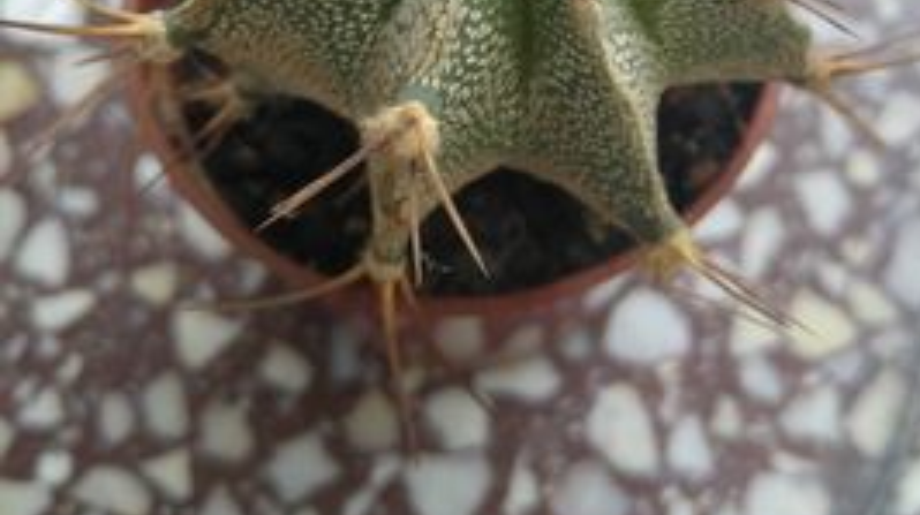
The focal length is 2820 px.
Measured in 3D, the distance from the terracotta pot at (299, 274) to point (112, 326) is 4 centimetres.
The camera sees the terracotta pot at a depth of 30 centimetres.
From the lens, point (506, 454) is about 32 centimetres away.
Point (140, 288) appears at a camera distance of 33 centimetres.
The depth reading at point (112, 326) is 33 centimetres.
